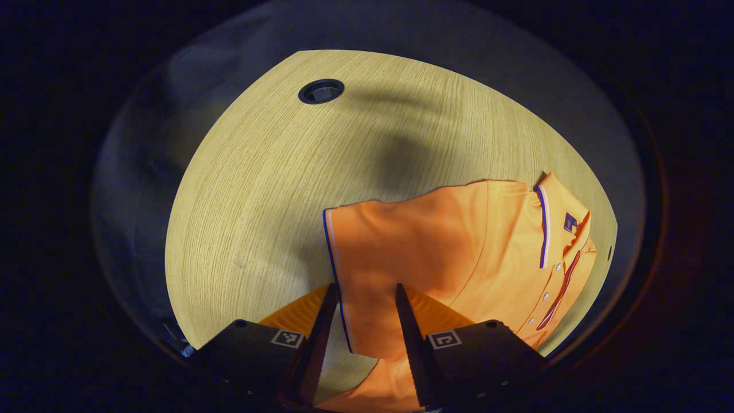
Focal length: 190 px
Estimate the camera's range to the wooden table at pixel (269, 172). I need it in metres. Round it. 0.16m
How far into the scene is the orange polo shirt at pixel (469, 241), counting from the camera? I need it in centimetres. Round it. 14cm
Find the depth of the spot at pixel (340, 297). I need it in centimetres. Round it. 14cm
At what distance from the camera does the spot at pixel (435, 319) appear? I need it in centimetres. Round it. 8cm
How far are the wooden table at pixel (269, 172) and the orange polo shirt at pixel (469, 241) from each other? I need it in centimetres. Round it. 20cm
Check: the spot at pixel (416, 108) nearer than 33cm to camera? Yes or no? yes
